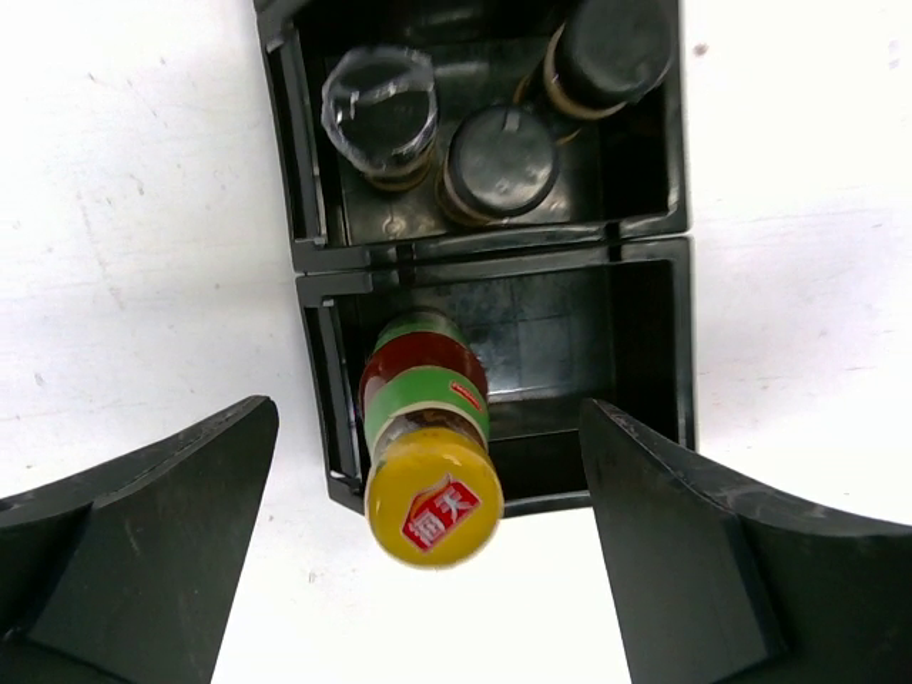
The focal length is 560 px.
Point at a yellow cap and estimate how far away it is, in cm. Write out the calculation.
Pixel: (435, 498)
Opposite edges: (409, 433), (455, 562)
Apparent size = sqrt((455 - 409)**2 + (562 - 433)**2) = 137 px
Real size ~ 3.3 cm
Depth = focal length * real size / apparent size = 560 * 3.3 / 137 = 13.5 cm
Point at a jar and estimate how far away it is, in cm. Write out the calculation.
Pixel: (609, 53)
Opposite edges: (560, 27), (638, 101)
Apparent size = sqrt((638 - 560)**2 + (101 - 27)**2) = 108 px
Real size ~ 3.9 cm
Depth = focal length * real size / apparent size = 560 * 3.9 / 108 = 20.2 cm
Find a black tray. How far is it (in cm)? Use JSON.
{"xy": [565, 327], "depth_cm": 32.1}
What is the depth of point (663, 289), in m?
0.252
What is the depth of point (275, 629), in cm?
34.3
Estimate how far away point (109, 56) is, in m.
0.285
